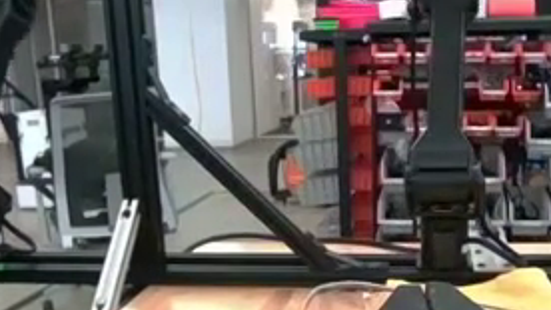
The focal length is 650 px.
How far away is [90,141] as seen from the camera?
2966mm

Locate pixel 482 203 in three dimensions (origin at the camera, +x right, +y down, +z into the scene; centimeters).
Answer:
(23.2, 5.4, 70.1)

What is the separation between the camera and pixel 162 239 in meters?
0.803

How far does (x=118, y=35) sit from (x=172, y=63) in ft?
14.304

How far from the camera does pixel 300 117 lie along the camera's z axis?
2864 mm

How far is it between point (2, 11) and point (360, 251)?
20.83 inches

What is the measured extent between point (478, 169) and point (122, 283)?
41.4 centimetres

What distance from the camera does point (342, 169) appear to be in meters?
2.657

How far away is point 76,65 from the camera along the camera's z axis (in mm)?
3750

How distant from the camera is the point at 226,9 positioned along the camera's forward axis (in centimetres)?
497.5

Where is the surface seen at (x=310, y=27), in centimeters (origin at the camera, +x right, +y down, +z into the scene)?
(15.1, -51.7, 267.6)

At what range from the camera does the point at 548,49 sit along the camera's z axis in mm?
2097

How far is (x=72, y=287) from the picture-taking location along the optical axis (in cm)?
330.9

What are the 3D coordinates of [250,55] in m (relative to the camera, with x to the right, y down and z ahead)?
(-0.169, -0.744, 4.992)

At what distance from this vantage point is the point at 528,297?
60.0 centimetres

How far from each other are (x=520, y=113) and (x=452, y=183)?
162.4 cm

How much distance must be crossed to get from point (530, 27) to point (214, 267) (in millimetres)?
1707
